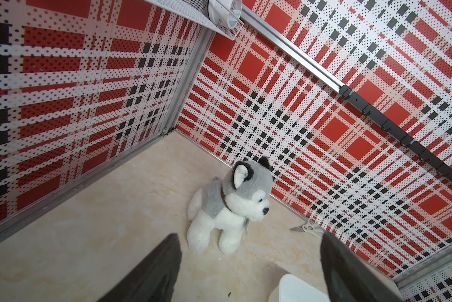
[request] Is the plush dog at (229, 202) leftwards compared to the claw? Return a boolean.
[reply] True
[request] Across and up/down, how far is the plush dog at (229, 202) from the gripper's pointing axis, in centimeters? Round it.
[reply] 4 left; 19 down
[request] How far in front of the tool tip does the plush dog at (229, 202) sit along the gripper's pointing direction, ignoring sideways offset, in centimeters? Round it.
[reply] 21
